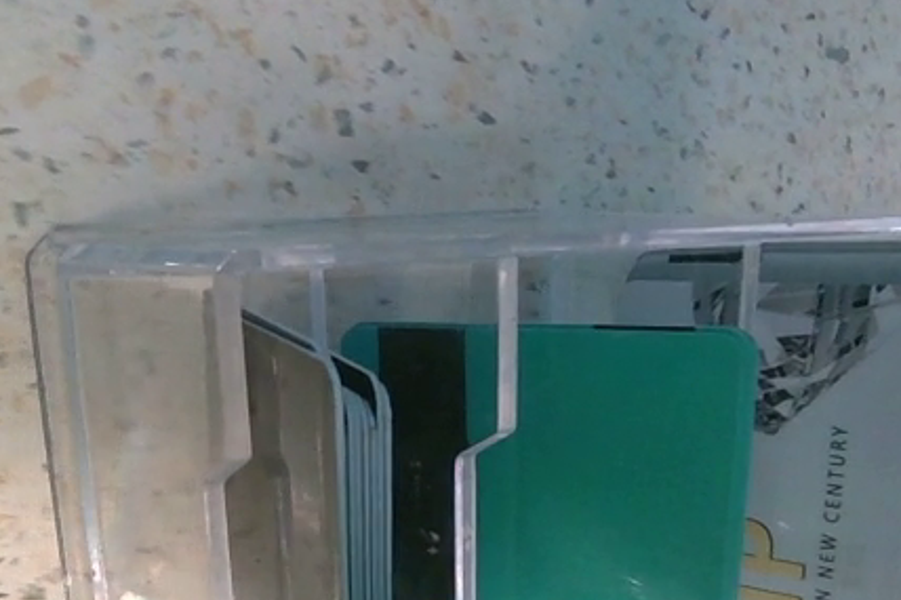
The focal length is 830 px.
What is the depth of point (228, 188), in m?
0.134
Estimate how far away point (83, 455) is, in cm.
13.2
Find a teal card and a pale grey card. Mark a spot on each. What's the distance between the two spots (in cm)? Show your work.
Teal card: pixel (613, 518), depth ≈ 11.3 cm
Pale grey card: pixel (885, 582), depth ≈ 11.6 cm
Offset across the image ≈ 4.1 cm
Depth offset = 11.6 − 11.3 = 0.3 cm
Total distance = √(offset across the image² + depth offset²) = √(4.1² + 0.3²) = 4.1 cm
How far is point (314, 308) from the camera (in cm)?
13.6
